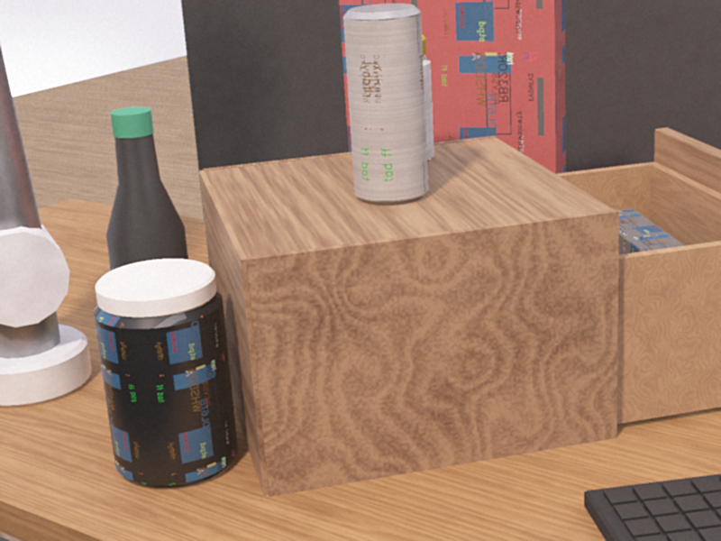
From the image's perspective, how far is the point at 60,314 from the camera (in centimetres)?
116.8

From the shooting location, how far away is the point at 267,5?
1615mm

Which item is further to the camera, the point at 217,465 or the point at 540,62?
the point at 540,62

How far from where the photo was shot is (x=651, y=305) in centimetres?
84.5

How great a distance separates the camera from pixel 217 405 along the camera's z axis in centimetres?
82.4

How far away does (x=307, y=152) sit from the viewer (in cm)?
165.0

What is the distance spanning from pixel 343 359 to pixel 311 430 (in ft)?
0.175

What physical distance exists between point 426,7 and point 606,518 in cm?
51.0

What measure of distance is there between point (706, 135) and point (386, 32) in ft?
2.029

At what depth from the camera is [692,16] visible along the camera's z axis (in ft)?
4.214

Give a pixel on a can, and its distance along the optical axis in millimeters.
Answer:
(387, 103), 825 millimeters

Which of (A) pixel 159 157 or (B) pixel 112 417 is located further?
(A) pixel 159 157

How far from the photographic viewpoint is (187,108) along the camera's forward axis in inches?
218.93

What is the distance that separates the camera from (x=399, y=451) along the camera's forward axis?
32.38 inches

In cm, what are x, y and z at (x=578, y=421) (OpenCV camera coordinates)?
(15.2, 10.5, 84.8)

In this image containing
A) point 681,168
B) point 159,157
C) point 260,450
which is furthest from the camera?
point 159,157

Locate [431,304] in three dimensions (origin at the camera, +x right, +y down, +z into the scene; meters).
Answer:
(0.046, 0.022, 0.794)

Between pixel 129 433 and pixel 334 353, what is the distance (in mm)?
152
